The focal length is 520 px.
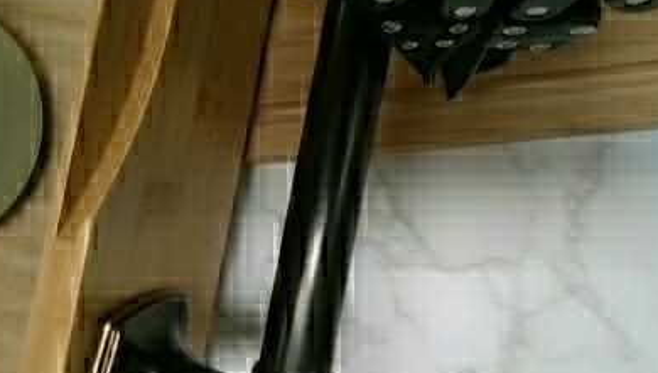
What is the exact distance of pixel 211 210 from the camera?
21.1cm

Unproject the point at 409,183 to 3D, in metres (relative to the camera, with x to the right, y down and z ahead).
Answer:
(0.037, -0.002, 0.236)

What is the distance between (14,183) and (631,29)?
0.281 meters

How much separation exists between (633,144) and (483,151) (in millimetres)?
63

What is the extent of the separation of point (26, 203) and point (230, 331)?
0.115 meters

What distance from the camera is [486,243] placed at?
0.229 meters

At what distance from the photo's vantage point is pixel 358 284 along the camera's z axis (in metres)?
0.238

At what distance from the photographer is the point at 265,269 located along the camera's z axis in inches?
9.64

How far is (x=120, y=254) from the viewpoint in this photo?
16.1cm

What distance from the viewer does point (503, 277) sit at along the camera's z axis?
22.7 cm

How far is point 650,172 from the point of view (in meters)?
0.220

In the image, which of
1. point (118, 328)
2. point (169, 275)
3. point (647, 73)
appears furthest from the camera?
point (647, 73)

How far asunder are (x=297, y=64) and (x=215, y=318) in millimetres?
124

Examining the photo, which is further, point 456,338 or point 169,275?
point 456,338

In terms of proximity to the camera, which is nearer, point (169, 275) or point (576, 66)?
point (169, 275)

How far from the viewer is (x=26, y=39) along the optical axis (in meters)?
0.249

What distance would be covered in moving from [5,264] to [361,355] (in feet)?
0.575

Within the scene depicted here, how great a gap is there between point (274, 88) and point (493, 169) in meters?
0.105

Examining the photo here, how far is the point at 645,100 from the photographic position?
215mm

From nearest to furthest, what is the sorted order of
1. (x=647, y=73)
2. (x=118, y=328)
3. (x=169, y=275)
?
(x=118, y=328)
(x=169, y=275)
(x=647, y=73)

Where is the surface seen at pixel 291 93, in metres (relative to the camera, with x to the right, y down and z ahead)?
(-0.017, -0.042, 0.234)

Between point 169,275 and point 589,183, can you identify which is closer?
point 169,275

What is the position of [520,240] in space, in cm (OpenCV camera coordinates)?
(8.4, 2.4, 22.7)
